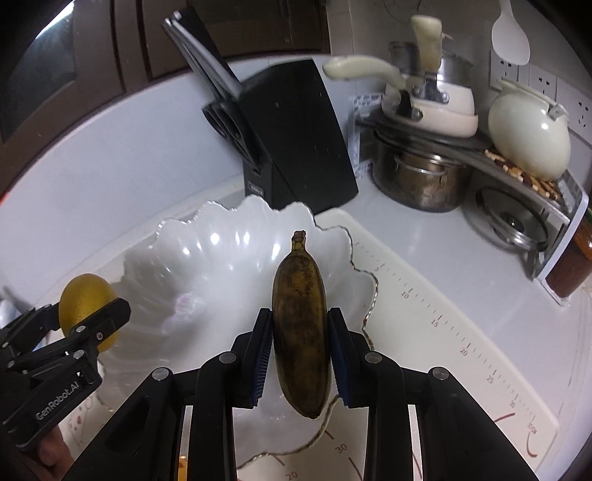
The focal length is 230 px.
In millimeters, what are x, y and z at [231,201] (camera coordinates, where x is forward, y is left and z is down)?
(346, 108, -84)

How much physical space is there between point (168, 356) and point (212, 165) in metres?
0.276

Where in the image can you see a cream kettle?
(529, 133)

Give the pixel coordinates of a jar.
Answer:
(571, 259)

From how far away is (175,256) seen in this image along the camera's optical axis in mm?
264

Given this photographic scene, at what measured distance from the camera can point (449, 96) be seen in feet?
0.697

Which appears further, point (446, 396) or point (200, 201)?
point (200, 201)

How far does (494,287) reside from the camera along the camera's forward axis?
8.87 inches

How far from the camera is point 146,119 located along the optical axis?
8.51 inches

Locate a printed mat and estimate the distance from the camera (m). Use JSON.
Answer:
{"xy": [444, 326], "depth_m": 0.205}

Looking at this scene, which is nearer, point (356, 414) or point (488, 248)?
point (356, 414)

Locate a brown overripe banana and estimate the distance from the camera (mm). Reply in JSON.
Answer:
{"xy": [299, 318], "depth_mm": 106}

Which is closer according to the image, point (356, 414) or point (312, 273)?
point (312, 273)

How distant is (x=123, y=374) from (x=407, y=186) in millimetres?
451

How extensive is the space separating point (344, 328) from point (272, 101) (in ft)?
0.722

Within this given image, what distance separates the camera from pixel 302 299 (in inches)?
4.41

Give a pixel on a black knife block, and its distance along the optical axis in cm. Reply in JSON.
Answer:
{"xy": [296, 133], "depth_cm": 23.4}

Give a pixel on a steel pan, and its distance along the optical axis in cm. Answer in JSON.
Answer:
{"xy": [422, 173], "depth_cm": 29.5}

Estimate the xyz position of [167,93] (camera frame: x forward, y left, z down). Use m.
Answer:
(0.211, 0.176, -0.215)

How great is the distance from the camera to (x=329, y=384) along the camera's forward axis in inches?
3.68

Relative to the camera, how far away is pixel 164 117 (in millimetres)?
230

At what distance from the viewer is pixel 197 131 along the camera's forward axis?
0.892 ft

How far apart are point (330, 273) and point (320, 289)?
0.352 feet
